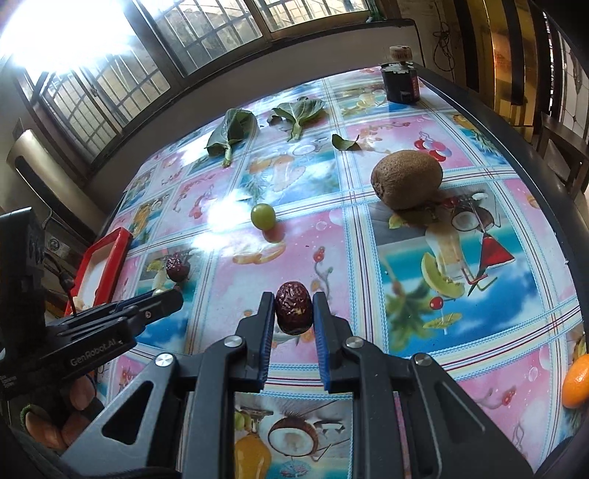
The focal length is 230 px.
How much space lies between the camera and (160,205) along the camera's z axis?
362mm

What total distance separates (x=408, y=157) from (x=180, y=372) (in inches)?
7.33

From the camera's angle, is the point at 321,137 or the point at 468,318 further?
the point at 321,137

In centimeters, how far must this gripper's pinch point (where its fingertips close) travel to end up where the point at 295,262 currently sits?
5.6

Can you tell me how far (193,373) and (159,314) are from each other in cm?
11.0

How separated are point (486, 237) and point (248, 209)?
0.751 feet

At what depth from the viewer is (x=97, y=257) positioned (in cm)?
36.5

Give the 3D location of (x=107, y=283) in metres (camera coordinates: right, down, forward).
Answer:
(-0.284, 0.062, 0.259)

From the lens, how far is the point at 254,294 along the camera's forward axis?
0.177 m

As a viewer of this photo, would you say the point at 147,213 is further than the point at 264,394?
Yes

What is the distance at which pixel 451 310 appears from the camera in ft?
0.368

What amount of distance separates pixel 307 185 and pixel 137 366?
0.892ft

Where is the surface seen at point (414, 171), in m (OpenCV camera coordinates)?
(0.089, -0.052, 0.141)

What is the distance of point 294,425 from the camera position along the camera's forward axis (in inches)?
4.27

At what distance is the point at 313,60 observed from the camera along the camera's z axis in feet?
2.853

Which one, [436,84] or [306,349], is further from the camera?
[436,84]

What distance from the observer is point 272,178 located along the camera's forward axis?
10.26 inches

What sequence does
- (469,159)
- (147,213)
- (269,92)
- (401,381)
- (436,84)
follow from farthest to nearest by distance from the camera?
(269,92) > (147,213) > (436,84) > (469,159) > (401,381)

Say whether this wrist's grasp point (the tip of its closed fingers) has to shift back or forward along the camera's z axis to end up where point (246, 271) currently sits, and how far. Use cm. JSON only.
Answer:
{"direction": "forward", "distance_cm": 6.6}

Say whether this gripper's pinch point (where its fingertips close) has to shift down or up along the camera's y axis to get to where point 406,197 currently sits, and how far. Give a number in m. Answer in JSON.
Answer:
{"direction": "up", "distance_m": 0.070}

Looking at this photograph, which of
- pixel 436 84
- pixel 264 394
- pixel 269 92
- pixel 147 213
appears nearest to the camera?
pixel 264 394

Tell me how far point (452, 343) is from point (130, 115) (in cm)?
205.9

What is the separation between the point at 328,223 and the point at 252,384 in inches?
5.82

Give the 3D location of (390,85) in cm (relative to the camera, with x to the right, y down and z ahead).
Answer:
(14.9, -23.7, 25.6)

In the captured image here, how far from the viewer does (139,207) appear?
0.408m

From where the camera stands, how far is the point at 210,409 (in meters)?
0.046

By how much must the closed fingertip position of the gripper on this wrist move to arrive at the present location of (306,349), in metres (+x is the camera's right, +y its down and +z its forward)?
(0.008, 0.034, 0.008)
